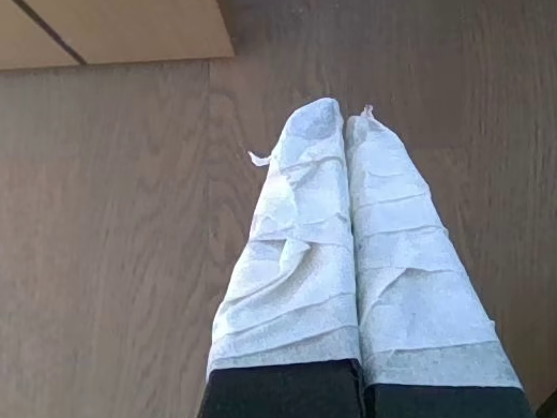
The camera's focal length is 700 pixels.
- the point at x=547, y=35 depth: 75.0 cm
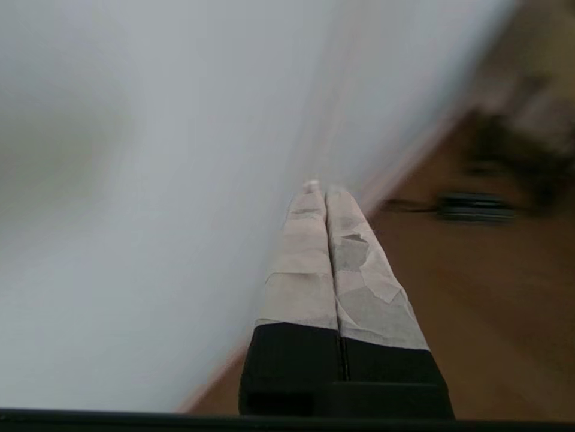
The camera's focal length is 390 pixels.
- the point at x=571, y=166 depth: 138.3 cm
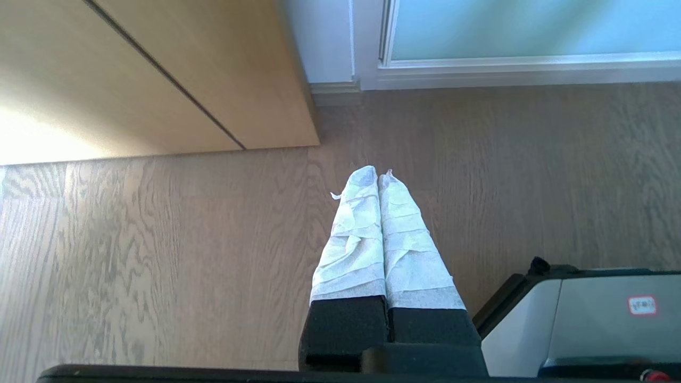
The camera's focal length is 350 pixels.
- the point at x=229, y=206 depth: 73.9 cm
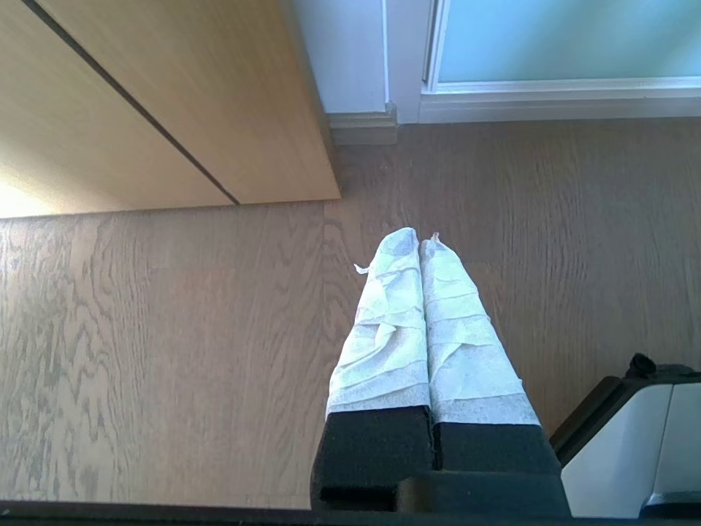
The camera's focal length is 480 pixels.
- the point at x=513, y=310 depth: 71.6 cm
